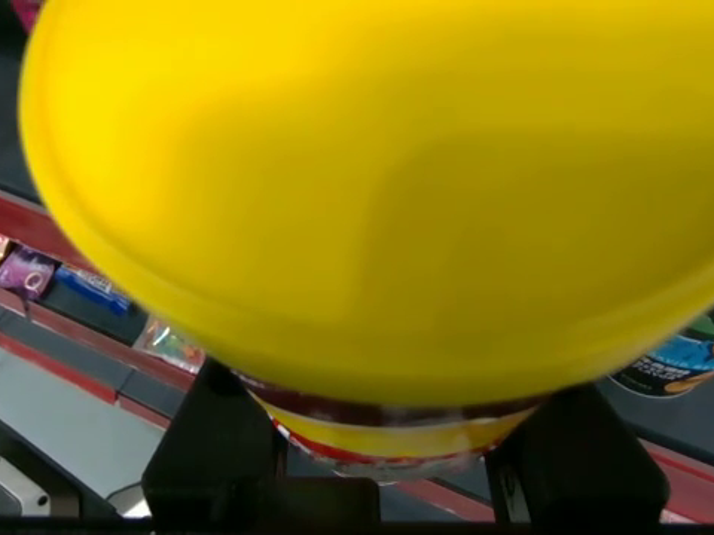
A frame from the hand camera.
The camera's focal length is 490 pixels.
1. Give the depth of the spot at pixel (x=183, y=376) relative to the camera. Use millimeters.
About 747 millimeters.
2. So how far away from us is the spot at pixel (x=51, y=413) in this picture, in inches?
About 47.5 inches.
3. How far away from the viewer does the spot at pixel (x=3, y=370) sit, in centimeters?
About 126.2 centimeters.
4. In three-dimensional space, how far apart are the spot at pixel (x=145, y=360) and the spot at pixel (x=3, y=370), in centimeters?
About 79.2 centimeters.
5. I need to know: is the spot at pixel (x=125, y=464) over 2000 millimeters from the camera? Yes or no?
No.
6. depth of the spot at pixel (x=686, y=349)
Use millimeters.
About 237 millimeters.
